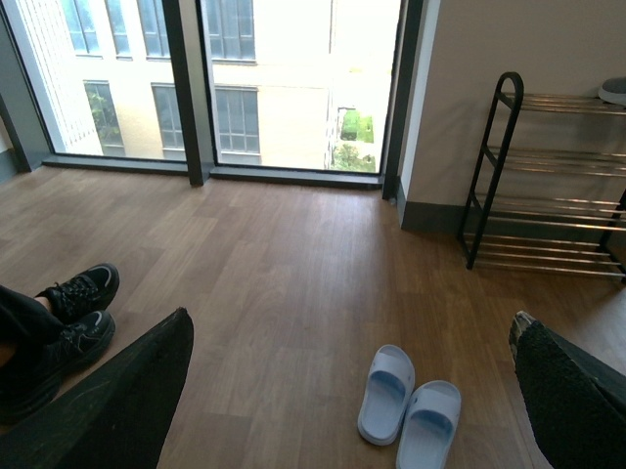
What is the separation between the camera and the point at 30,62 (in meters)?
1.575

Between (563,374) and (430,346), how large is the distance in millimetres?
780

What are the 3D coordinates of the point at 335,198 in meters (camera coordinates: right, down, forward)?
(0.080, -0.141, 1.363)

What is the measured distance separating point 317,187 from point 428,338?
2.712ft

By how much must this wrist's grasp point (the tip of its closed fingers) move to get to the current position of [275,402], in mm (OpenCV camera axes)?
(-76, 268, 591)

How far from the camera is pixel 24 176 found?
1507 mm

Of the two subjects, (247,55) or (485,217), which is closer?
(485,217)

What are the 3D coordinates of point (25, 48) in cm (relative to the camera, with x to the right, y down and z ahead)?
(-114.4, -76.2, 154.5)

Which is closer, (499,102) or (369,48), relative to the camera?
(499,102)

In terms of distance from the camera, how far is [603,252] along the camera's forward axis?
109.2 cm

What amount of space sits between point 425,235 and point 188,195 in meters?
0.816

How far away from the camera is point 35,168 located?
1653 mm

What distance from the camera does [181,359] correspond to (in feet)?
0.305

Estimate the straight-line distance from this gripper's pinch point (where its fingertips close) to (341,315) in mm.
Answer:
797

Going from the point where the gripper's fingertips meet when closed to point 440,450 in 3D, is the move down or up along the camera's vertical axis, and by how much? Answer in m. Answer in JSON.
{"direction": "down", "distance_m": 0.317}

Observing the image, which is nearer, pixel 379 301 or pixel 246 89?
pixel 379 301

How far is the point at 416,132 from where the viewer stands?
1.119m

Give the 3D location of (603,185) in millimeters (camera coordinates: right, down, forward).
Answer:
(818, -153, 1091)

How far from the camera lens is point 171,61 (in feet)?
4.354

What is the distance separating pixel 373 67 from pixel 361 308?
976mm

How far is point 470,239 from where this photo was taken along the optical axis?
1148 mm

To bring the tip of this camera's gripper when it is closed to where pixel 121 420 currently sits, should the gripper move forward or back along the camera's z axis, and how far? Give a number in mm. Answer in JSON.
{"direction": "back", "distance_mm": 32}

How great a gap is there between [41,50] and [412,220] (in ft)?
5.350

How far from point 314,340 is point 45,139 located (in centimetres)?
159.4

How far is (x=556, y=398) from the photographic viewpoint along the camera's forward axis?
8.2cm

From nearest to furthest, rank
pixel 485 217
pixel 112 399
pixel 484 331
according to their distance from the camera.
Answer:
1. pixel 112 399
2. pixel 484 331
3. pixel 485 217

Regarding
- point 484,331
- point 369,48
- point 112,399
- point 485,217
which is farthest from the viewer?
point 369,48
